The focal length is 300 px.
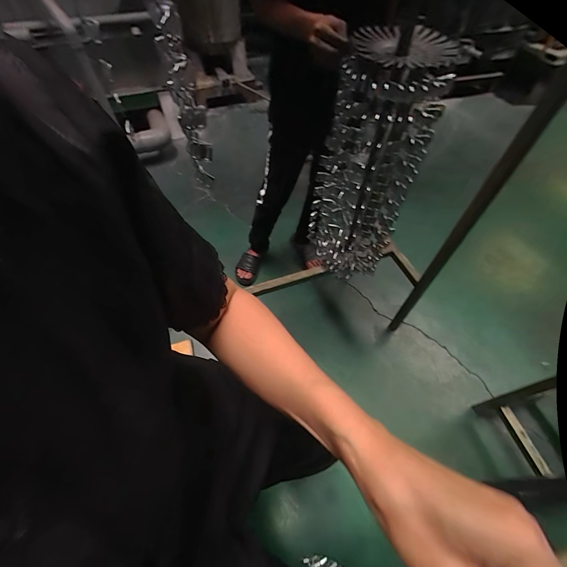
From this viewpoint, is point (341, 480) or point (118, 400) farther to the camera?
point (341, 480)

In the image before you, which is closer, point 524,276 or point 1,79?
point 1,79

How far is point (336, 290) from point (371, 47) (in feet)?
3.143

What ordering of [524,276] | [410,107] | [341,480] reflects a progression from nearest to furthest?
[410,107] → [341,480] → [524,276]

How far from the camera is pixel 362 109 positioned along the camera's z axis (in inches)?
24.10

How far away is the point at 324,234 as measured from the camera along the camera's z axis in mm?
961

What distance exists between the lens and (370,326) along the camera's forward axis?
1341mm

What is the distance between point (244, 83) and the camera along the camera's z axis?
223.6 centimetres

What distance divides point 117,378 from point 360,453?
158 millimetres

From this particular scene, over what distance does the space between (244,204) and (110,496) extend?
167.7 centimetres

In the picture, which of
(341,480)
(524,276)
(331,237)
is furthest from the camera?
(524,276)

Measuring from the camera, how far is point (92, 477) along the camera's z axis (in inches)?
7.34

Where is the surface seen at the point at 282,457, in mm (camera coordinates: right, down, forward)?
(-1, 303, 518)

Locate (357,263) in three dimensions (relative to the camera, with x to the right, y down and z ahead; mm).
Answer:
(243, -66, 973)

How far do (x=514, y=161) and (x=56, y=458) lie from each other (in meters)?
0.913

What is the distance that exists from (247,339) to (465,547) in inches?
7.67

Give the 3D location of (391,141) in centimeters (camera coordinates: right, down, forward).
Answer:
(23.8, -31.2, 65.2)

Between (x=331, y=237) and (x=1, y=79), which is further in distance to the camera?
(x=331, y=237)

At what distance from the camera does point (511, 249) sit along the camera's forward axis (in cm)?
164.9

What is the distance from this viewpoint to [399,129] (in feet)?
2.096

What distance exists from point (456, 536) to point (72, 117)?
0.868 feet

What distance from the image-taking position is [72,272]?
15.4cm

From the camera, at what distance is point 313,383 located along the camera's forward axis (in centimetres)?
22.9
